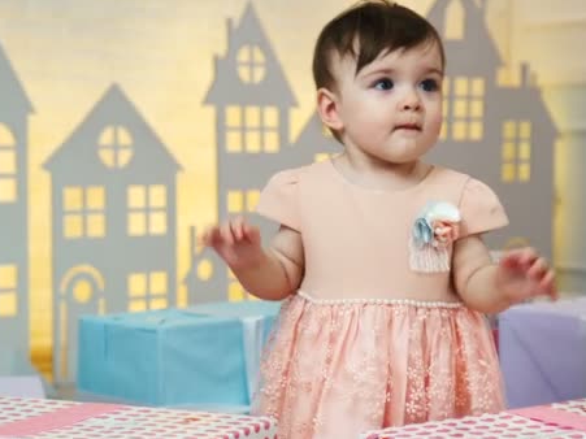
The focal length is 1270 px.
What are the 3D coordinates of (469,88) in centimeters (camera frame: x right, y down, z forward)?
(41, -31, 297)

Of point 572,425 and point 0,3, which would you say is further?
point 0,3

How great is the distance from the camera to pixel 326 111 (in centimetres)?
158

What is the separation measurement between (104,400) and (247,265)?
2.60 ft

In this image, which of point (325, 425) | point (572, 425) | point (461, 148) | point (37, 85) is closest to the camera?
point (572, 425)

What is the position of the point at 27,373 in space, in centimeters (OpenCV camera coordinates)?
(-52, 30, 250)

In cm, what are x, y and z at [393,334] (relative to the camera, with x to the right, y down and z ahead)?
(12, 13, 146)

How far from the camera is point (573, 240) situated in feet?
10.3

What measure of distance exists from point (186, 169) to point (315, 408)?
4.18 ft

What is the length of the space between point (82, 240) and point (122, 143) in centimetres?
21

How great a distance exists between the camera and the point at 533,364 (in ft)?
6.90

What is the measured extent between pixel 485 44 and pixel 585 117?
1.02 feet

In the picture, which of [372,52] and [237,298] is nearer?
[372,52]

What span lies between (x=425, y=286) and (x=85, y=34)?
1.27m

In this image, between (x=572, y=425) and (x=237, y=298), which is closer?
(x=572, y=425)

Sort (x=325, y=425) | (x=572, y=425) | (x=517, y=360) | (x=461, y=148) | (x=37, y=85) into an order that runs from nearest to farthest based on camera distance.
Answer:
(x=572, y=425) < (x=325, y=425) < (x=517, y=360) < (x=37, y=85) < (x=461, y=148)

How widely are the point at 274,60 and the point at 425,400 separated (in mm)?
1373

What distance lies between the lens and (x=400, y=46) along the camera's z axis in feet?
4.93

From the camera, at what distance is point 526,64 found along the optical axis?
3010 mm

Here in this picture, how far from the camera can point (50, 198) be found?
98.6 inches

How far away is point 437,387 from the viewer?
1.45 metres

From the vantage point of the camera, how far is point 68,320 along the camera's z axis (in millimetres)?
2530

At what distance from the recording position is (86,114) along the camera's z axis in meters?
2.53
